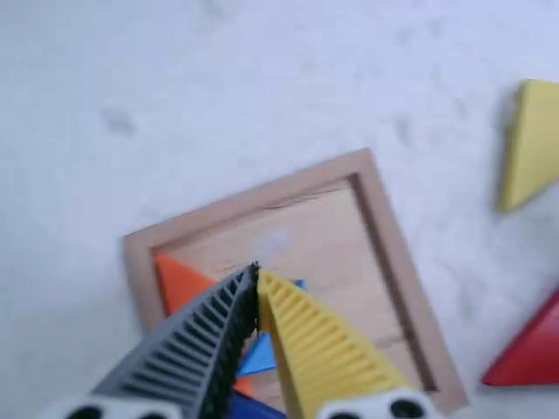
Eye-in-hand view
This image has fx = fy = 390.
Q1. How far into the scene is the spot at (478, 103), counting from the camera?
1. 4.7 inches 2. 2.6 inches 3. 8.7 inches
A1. 3. 8.7 inches

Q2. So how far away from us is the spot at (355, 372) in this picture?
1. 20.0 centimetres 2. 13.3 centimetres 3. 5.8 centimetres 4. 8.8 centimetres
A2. 4. 8.8 centimetres

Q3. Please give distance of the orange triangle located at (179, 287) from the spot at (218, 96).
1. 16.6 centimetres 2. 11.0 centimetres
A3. 2. 11.0 centimetres

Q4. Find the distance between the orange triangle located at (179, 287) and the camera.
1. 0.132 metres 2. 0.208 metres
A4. 2. 0.208 metres

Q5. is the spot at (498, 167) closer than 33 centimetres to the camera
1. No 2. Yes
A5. 2. Yes

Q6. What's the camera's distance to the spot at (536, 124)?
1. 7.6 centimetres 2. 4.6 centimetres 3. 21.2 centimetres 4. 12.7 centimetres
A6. 3. 21.2 centimetres

